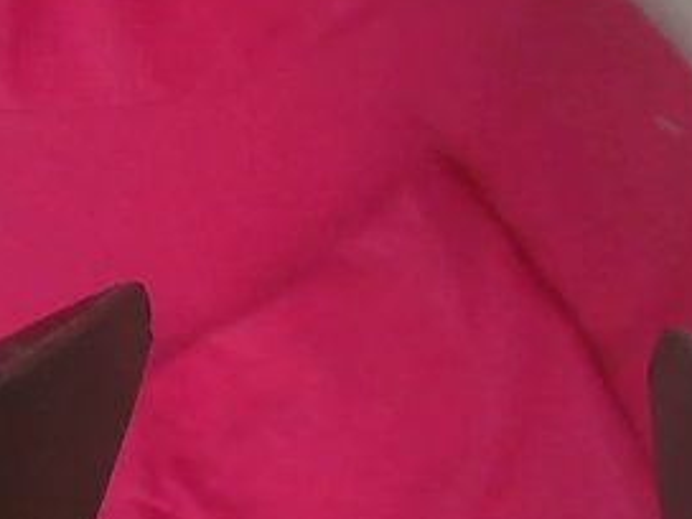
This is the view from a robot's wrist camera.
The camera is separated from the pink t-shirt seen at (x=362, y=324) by 26.7 centimeters.
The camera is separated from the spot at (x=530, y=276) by 23.7 centimeters.
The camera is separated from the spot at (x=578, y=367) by 23.8 centimeters.
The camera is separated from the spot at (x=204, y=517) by 32.0 centimeters.
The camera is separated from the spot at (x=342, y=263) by 26.4 centimeters.
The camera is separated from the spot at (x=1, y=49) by 28.6 centimeters.
